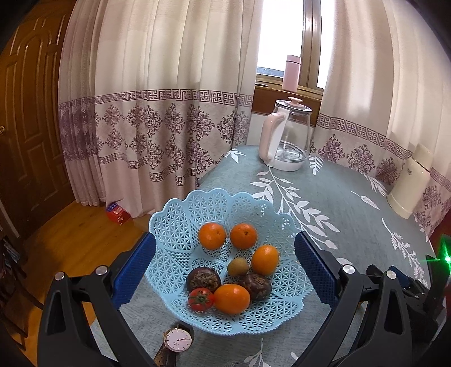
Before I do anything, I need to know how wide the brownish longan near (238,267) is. ~27 mm
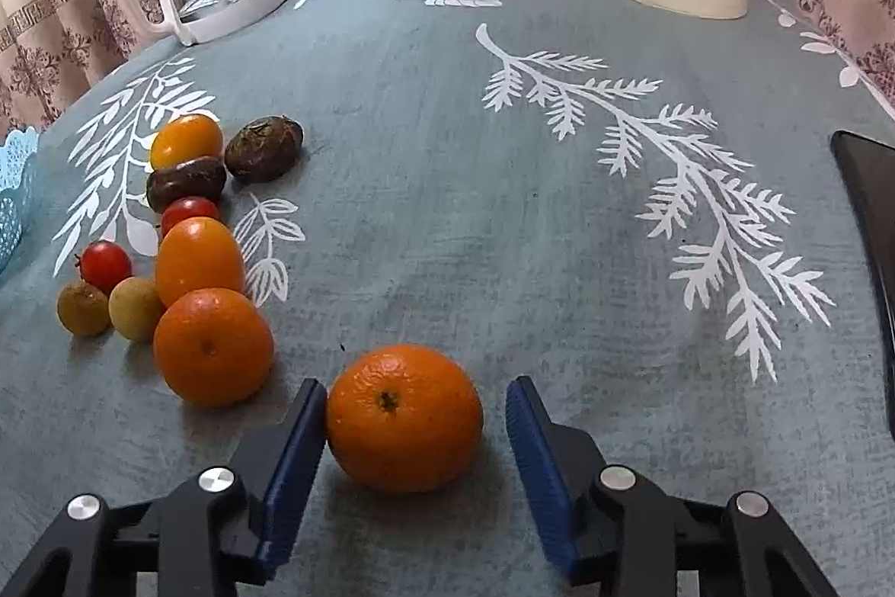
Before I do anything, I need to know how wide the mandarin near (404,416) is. ~38 mm
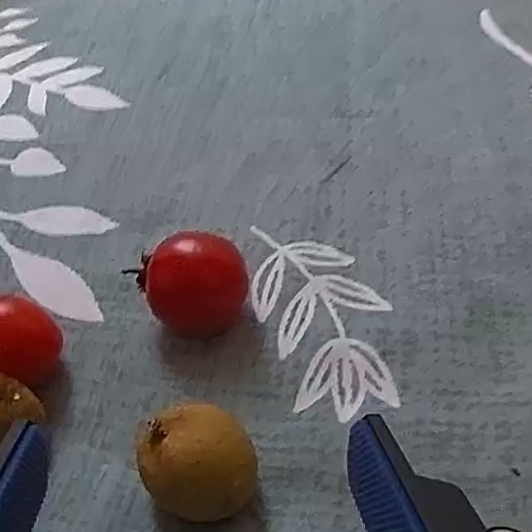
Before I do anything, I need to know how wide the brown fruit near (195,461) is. ~27 mm
